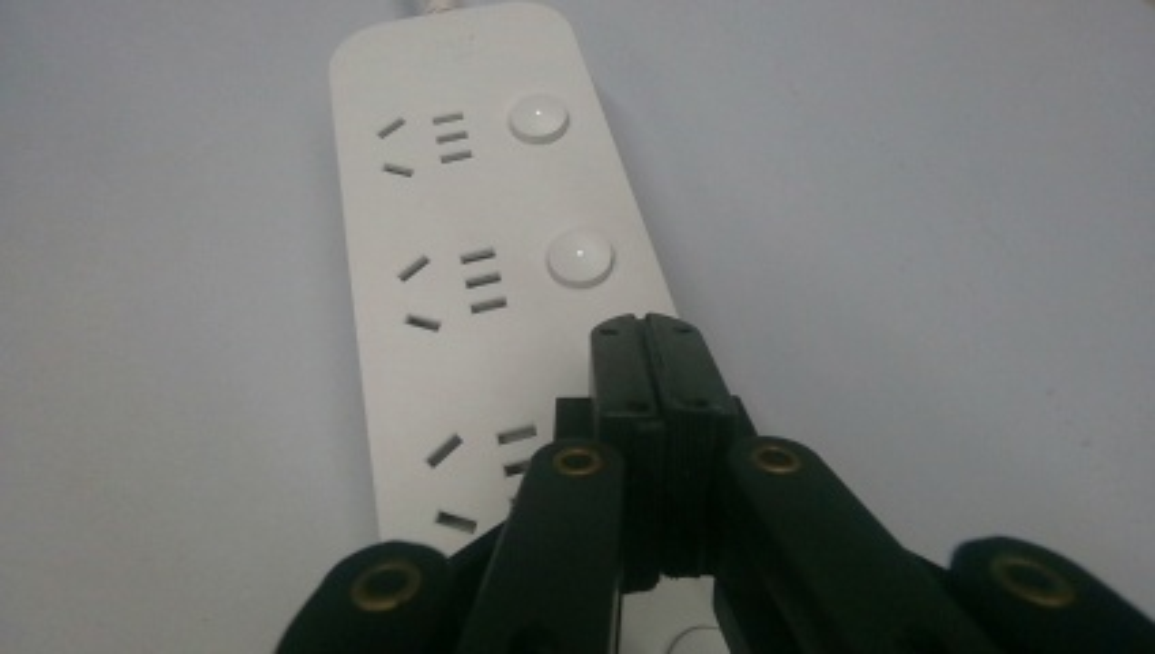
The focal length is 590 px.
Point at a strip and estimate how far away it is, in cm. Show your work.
Pixel: (450, 205)
Opposite edges: (353, 292), (656, 256)
Apparent span = √((656 - 353)² + (292 - 256)²) = 305 px
Physical span ≈ 6.7 cm
Depth = focal length · physical span / apparent span = 590 · 6.7 / 305 = 13.0 cm
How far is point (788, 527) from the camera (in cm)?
6.0
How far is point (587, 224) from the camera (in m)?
0.135
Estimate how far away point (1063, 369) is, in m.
0.157
